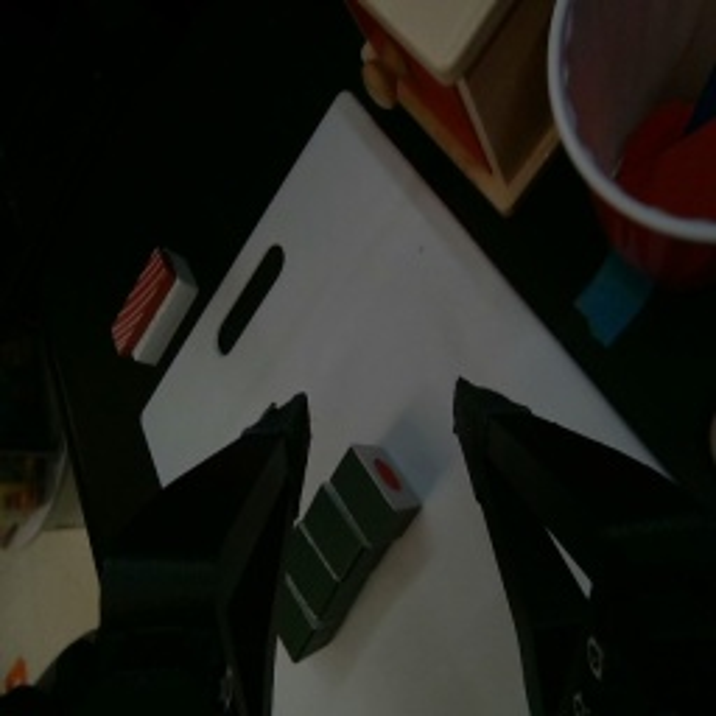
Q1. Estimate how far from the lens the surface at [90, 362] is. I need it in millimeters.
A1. I'd say 421 millimeters.

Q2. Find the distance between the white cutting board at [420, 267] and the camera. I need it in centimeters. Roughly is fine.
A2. I'd estimate 26 centimeters.

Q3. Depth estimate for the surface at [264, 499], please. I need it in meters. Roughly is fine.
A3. 0.10 meters from the camera.

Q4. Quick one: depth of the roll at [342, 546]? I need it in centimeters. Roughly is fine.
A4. Its depth is about 22 centimeters.

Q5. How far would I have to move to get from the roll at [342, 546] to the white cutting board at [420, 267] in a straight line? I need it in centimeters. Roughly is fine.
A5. Straight line: 13 centimeters.

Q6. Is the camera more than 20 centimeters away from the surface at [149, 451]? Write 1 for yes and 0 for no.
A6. 1

